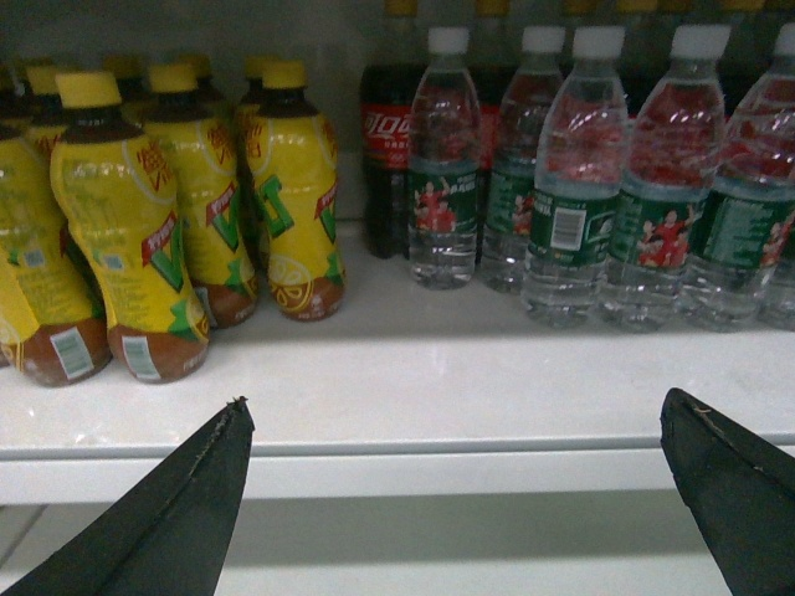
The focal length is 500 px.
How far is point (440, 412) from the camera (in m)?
0.340
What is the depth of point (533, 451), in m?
0.318
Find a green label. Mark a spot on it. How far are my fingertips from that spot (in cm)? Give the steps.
Where the fingertips would meet: pixel (454, 424), depth ≈ 10.0 cm
Green label: pixel (569, 232), depth ≈ 37.6 cm
Ahead = object depth - fingertip depth = 37.6 - 10.0 = 27.6 cm
Right of the fingertips ≈ 11.1 cm
Down from the fingertips ≈ -8.3 cm
Distance = √(ahead² + right² + down²) = √(27.6² + 11.1² + (-8.3)²) = 30.9 cm
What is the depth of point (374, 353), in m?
0.396
